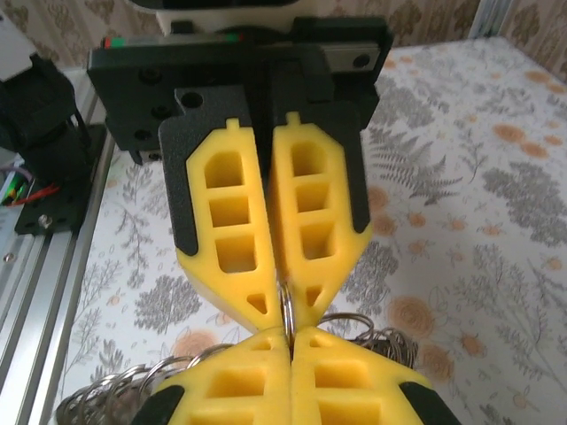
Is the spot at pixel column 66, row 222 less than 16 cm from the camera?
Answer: No.
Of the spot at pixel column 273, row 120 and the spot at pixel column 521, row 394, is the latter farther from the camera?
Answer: Yes.
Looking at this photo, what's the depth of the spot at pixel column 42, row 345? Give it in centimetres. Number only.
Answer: 31.0
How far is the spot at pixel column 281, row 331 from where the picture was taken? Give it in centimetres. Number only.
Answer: 8.5
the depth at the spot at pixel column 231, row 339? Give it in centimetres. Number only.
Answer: 30.6
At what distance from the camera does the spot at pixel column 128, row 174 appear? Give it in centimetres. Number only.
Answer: 45.0
